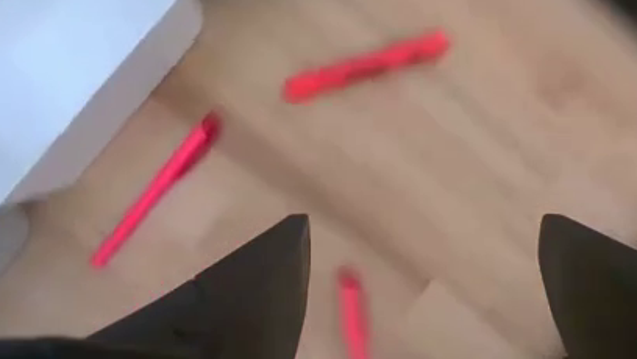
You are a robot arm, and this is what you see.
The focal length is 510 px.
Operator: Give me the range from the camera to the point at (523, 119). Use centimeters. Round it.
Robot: 36 centimeters.
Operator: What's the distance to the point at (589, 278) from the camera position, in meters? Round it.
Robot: 0.08 meters.
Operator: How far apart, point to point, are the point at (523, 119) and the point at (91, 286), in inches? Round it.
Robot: 13 inches.
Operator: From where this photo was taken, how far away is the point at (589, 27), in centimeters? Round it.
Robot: 36 centimeters.
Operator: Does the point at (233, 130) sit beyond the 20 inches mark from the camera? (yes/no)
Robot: No.
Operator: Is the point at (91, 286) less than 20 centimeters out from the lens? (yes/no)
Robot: No.
